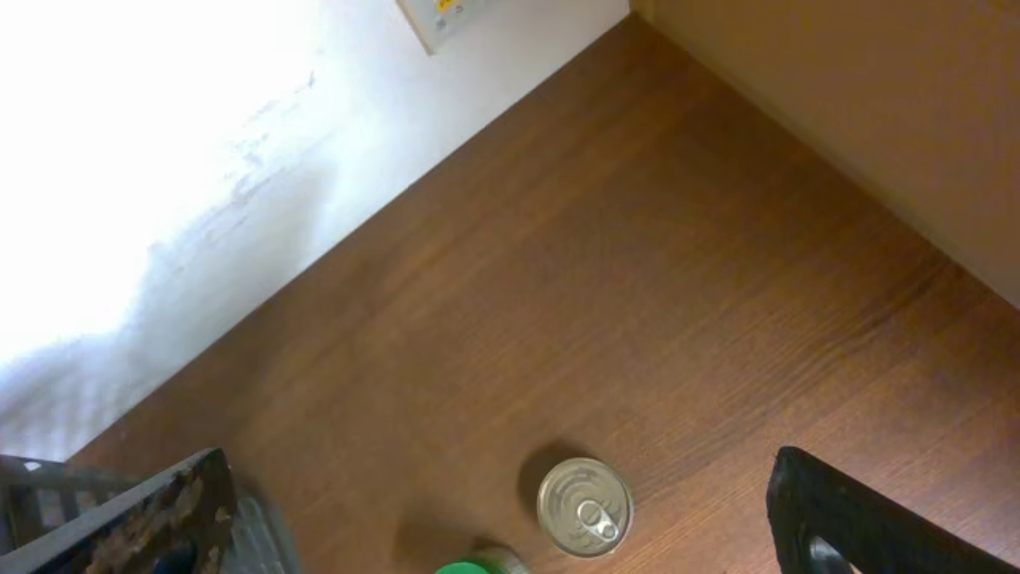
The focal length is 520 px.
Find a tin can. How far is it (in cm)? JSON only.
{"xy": [585, 504], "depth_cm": 41.2}
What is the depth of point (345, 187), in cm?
55.1
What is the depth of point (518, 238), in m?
0.542
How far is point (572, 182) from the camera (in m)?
0.545
